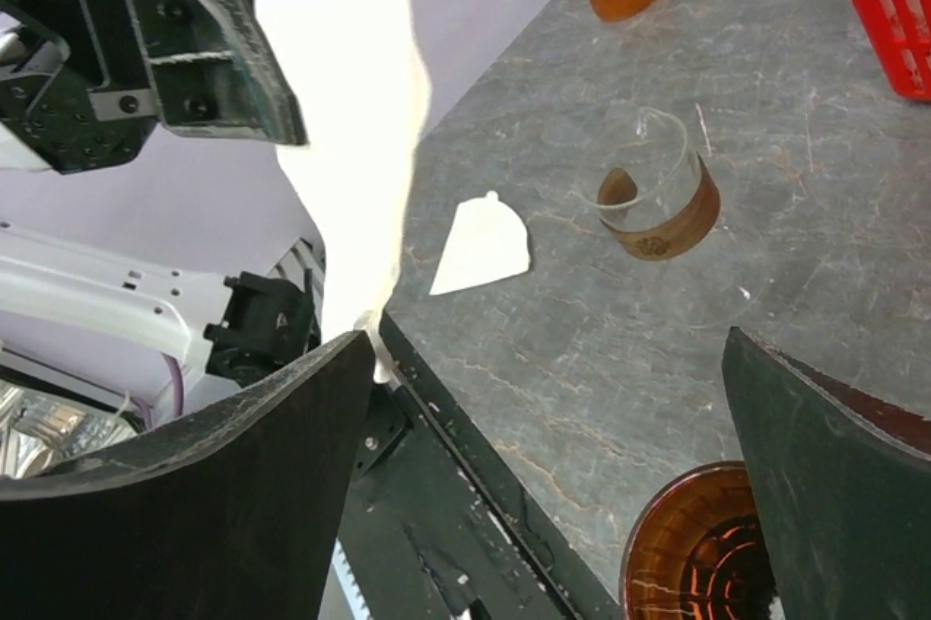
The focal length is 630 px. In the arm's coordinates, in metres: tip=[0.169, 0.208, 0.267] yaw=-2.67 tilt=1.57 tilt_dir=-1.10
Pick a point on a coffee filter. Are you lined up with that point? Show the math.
Coffee filter: pixel (348, 95)
Where the gripper would land if lowered straight down: (811, 574)
Error right in the picture ~ -0.016 m
Error up in the picture ~ 0.041 m
Picture right, in the arm's axes = (cos(yaw), sin(yaw)) = (cos(-2.67), sin(-2.67)) = (-0.891, -0.454)
Picture up, in the arm's axes = (-sin(yaw), cos(yaw)) = (0.454, -0.891)
Move = error right * picture right + error up * picture up = -0.016 * (-0.891, -0.454) + 0.041 * (0.454, -0.891) = (0.033, -0.029) m
New position = tip + move = (0.169, 0.208) + (0.033, -0.029) = (0.202, 0.179) m
Distance to move = sqrt(0.033**2 + (-0.029)**2) = 0.044 m
Lined up (within 0.02 m)? 0.044 >= 0.02, so no
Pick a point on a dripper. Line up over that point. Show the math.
Dripper: pixel (698, 547)
Where the gripper would land if lowered straight down: (811, 574)
Error right in the picture ~ -0.043 m
Error up in the picture ~ 0.011 m
Picture right, in the arm's axes = (cos(yaw), sin(yaw)) = (cos(-2.67), sin(-2.67)) = (-0.891, -0.454)
Picture up, in the arm's axes = (-sin(yaw), cos(yaw)) = (0.454, -0.891)
Move = error right * picture right + error up * picture up = -0.043 * (-0.891, -0.454) + 0.011 * (0.454, -0.891) = (0.043, 0.010) m
New position = tip + move = (0.169, 0.208) + (0.043, 0.010) = (0.212, 0.218) m
Distance to move = sqrt(0.043**2 + 0.010**2) = 0.044 m
Lined up before the move (within 0.02 m)? 0.044 >= 0.02, so no
